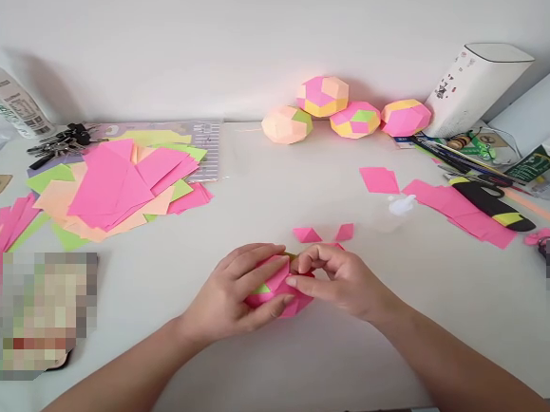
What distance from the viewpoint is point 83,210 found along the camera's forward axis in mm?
467

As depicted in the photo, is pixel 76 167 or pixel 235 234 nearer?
pixel 235 234

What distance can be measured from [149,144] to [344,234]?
0.413m

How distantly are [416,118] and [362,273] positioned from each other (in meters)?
0.426

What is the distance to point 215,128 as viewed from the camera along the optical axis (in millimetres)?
600

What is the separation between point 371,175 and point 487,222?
0.638ft

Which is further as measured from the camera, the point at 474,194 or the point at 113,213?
the point at 474,194

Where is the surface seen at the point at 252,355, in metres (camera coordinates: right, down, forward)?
(-0.025, 0.207, 0.352)

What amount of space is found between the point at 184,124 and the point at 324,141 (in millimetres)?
296

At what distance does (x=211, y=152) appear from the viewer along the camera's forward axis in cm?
56.3

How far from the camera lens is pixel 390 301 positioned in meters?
0.301

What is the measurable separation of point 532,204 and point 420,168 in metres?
0.185

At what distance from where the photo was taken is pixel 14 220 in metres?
0.455

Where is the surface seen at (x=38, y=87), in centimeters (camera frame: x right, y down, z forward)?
(-44.2, -29.3, 51.7)

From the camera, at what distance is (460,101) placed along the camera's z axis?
52.0 centimetres

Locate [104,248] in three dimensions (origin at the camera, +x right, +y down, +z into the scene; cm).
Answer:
(-24.2, 7.8, 43.5)

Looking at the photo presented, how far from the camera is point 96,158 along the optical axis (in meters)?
0.530

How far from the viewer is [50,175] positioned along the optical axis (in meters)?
0.505

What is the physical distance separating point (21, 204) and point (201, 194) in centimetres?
28.5

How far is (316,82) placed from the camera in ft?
1.654

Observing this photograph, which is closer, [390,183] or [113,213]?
[113,213]
